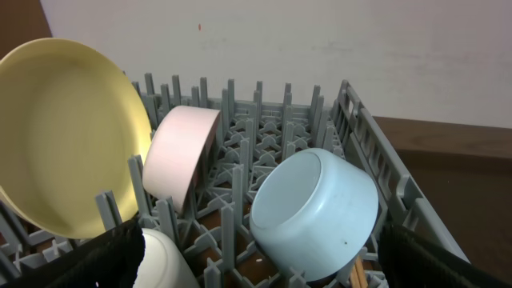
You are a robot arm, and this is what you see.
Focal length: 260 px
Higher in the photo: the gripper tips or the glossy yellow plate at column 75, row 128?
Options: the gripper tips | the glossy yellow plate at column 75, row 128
the glossy yellow plate at column 75, row 128
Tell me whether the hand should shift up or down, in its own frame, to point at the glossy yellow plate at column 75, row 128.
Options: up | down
down
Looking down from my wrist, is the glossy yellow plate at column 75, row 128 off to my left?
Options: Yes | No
Yes
